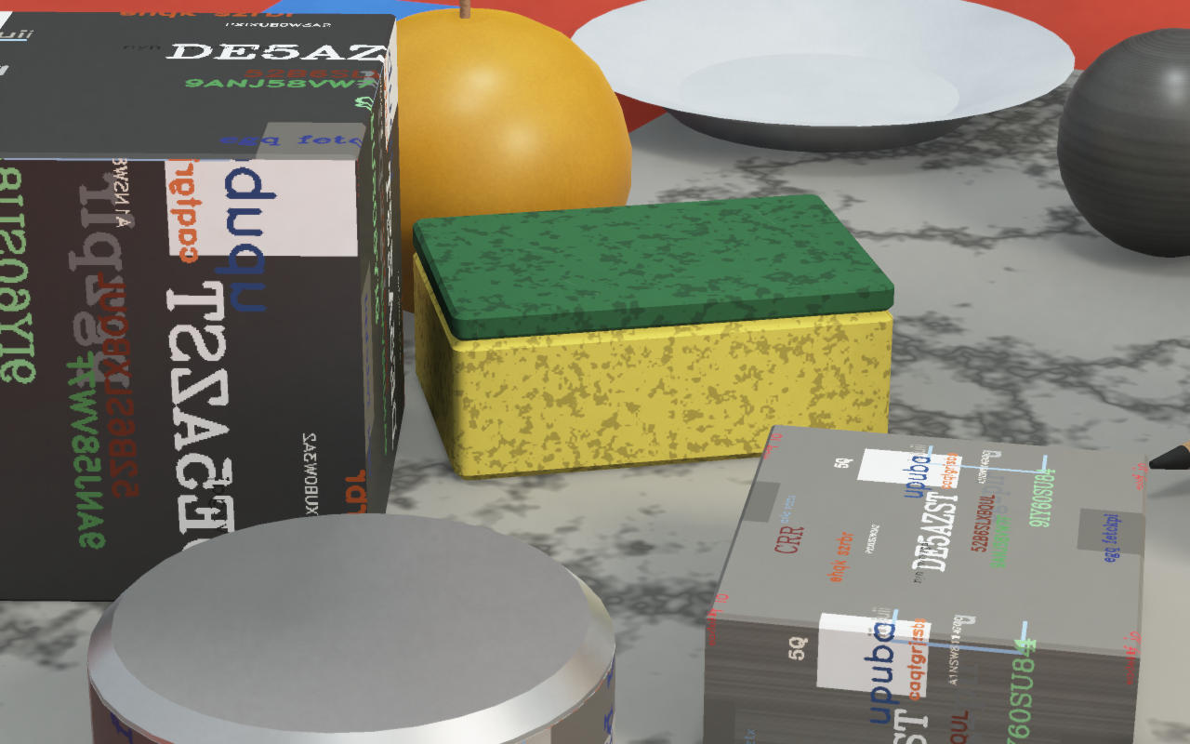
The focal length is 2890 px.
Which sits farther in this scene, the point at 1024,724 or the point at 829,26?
the point at 829,26

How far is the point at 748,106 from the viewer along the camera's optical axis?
82.8 cm

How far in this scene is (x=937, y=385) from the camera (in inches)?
25.48

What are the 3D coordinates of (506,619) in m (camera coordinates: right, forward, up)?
(-0.014, 0.465, -0.040)

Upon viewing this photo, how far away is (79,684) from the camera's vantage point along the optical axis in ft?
1.696

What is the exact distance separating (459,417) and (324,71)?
0.078 m

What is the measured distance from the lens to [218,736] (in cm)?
43.3

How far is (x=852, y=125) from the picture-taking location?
0.770 metres

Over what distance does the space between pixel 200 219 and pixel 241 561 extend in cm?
6.8

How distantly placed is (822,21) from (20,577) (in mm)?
414

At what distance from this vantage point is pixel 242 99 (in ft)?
1.781

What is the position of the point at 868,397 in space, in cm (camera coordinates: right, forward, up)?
(5.8, 60.8, -0.5)

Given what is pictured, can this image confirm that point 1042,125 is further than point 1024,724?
Yes

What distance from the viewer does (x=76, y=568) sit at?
21.40 inches

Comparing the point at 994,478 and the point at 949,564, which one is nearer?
the point at 949,564

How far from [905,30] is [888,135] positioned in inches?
3.69

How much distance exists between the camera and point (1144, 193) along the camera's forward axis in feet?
2.286
